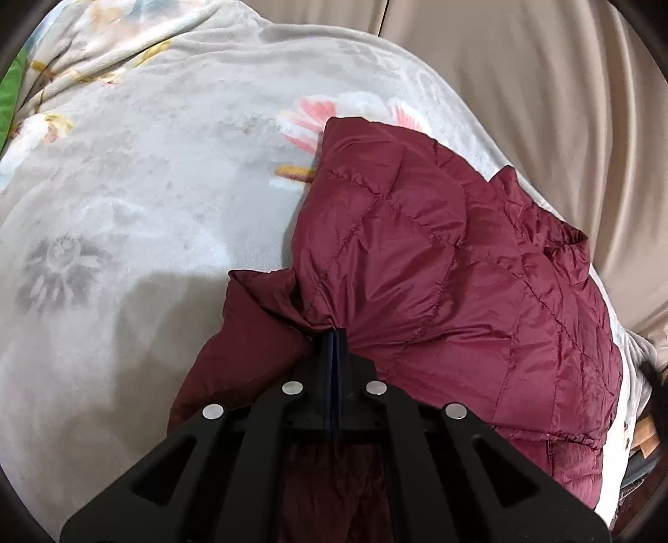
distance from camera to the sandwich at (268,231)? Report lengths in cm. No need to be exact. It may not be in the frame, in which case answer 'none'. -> none
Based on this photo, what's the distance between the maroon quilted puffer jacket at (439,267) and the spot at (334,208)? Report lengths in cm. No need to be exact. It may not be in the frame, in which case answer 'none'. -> ~7 cm
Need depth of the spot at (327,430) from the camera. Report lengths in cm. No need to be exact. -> ~6 cm
